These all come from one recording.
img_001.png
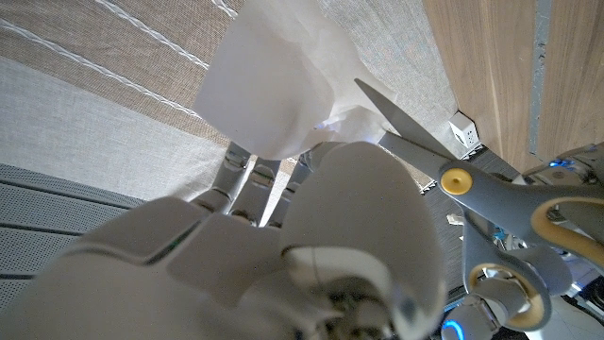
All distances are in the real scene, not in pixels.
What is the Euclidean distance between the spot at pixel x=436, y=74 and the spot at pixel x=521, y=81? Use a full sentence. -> The real-world distance between the spot at pixel x=436, y=74 and the spot at pixel x=521, y=81 is approximately 9.4 in.
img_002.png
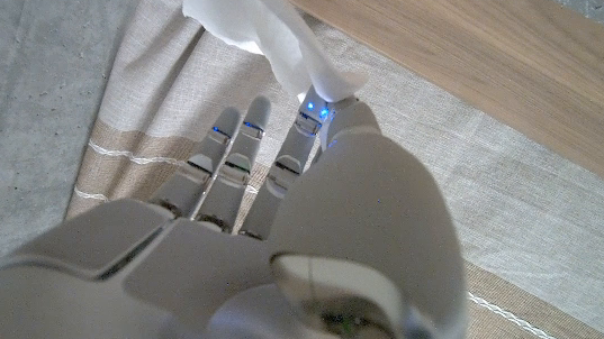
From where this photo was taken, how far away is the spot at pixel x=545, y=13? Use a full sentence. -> The spot at pixel x=545, y=13 sits 8.1 in from the camera.
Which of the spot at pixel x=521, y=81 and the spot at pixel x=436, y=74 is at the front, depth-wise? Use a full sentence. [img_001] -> When the spot at pixel x=521, y=81 and the spot at pixel x=436, y=74 are compared by distance to the camera, the closer is the spot at pixel x=521, y=81.
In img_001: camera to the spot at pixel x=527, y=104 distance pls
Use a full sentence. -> The spot at pixel x=527, y=104 sits 17.2 in from the camera.
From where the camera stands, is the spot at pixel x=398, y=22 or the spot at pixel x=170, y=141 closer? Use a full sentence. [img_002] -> Looking at the spot at pixel x=398, y=22 and the spot at pixel x=170, y=141, what sits nearer the lens is the spot at pixel x=398, y=22.
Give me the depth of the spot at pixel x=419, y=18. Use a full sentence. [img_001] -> From the look of it, the spot at pixel x=419, y=18 is 19.7 in from the camera.
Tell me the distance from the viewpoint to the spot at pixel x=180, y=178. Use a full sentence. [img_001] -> From the lens, the spot at pixel x=180, y=178 is about 20.1 in away.
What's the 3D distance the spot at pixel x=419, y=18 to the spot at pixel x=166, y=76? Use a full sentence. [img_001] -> The distance of the spot at pixel x=419, y=18 from the spot at pixel x=166, y=76 is about 22.2 in.
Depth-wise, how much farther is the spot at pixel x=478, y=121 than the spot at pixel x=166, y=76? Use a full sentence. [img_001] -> Subtracting the depth of the spot at pixel x=166, y=76 from that of the spot at pixel x=478, y=121 gives 12.9 in.
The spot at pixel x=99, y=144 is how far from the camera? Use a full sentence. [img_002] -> The spot at pixel x=99, y=144 sits 18.9 in from the camera.
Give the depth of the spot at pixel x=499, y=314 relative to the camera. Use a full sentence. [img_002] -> Relative to the camera, the spot at pixel x=499, y=314 sits at a depth of 18.9 in.
